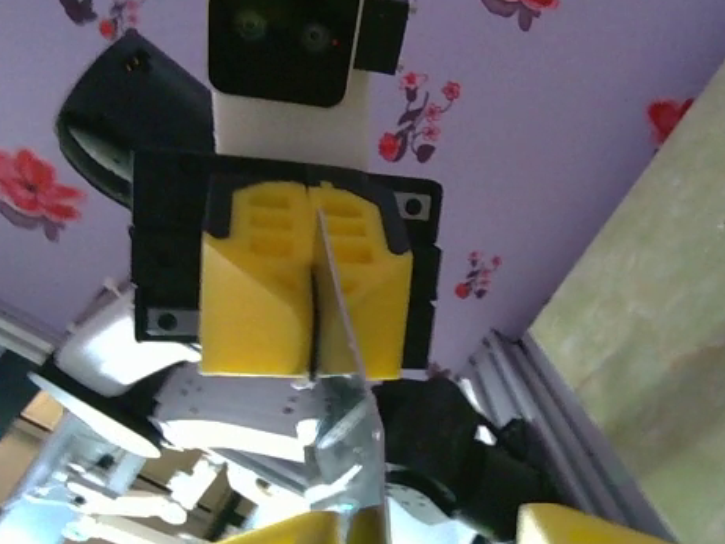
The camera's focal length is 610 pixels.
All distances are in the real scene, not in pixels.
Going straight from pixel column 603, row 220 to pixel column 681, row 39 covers 21.8 centimetres.
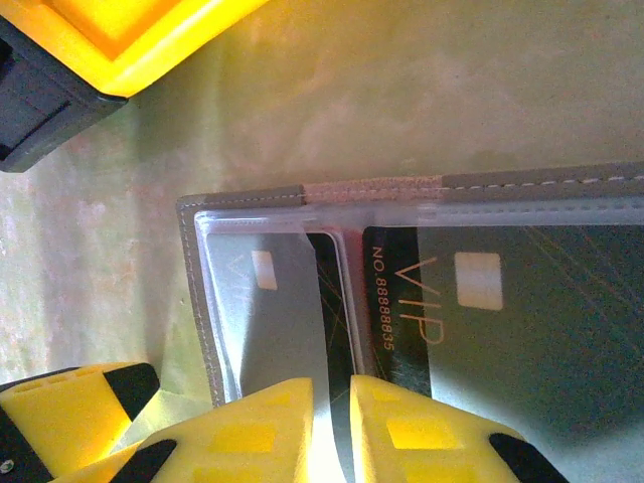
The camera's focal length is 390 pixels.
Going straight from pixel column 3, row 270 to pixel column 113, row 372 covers 24.8 centimetres.
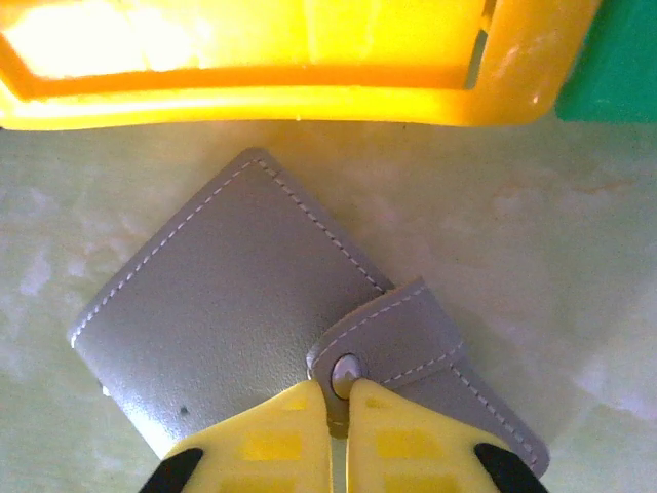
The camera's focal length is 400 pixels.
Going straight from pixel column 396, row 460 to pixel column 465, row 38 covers 6.9 centimetres.
